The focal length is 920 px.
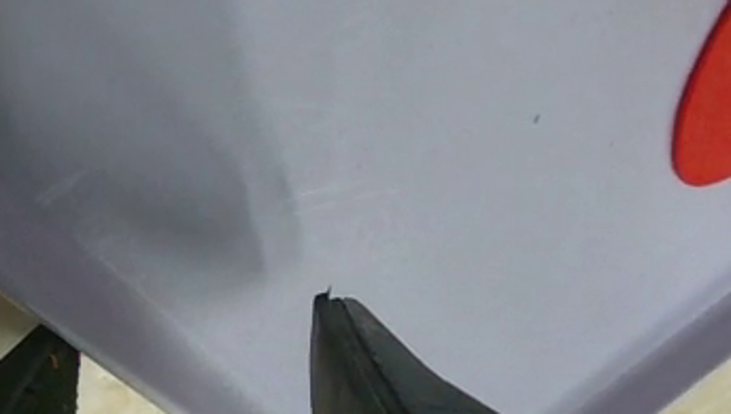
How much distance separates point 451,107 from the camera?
0.16 meters

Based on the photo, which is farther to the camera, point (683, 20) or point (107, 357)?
point (683, 20)

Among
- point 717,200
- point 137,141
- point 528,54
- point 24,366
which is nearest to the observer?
point 24,366

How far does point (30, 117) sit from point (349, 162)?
5.7 centimetres

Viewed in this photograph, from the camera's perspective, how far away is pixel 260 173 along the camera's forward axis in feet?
0.48

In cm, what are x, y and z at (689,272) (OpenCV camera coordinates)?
(7.9, 1.6, 24.6)

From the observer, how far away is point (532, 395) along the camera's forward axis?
0.799ft

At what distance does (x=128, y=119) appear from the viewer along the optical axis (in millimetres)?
127

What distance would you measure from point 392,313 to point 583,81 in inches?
2.27

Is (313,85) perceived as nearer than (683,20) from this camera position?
Yes

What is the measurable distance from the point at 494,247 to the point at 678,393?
0.329 feet

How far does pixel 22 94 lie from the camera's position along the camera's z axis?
0.377ft

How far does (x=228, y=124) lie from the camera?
13.7cm

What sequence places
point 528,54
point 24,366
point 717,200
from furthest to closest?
point 717,200 → point 528,54 → point 24,366

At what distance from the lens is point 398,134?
0.16m

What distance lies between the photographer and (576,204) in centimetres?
20.1

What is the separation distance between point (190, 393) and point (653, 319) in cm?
13.5

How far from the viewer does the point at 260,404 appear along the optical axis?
18.4 cm

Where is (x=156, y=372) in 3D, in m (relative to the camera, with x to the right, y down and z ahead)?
(-0.037, 0.029, 0.158)

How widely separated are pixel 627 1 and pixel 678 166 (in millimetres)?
53

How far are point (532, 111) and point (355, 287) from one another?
0.151 ft

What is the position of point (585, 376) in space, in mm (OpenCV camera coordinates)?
(56, 44, 253)

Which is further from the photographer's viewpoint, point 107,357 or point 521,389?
point 521,389
